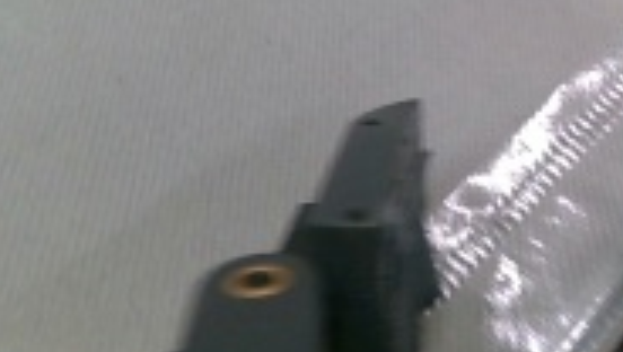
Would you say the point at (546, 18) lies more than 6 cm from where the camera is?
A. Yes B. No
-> A. Yes
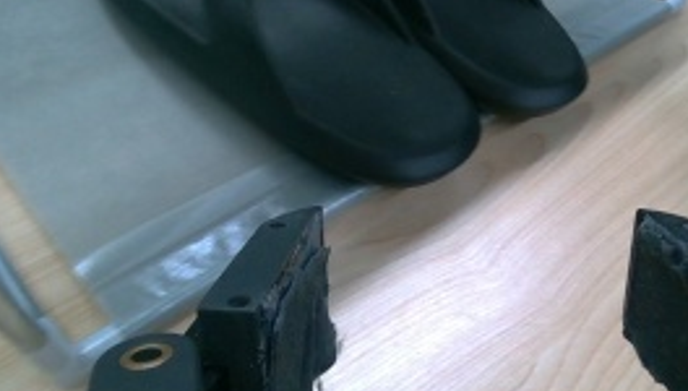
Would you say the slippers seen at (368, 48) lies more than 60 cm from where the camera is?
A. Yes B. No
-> B. No
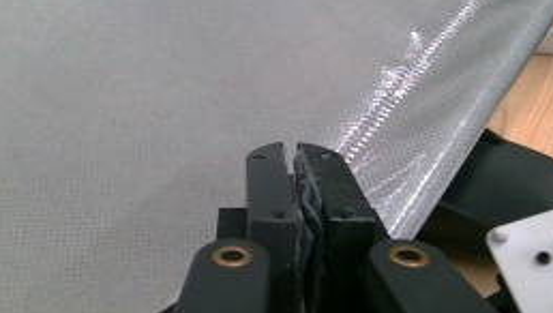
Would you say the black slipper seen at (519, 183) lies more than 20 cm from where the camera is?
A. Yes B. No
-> A. Yes
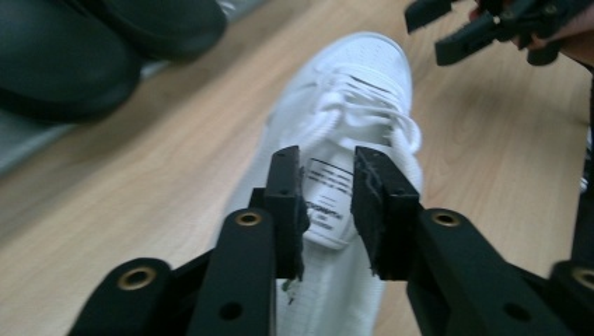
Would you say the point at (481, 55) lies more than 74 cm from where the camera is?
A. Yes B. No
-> B. No
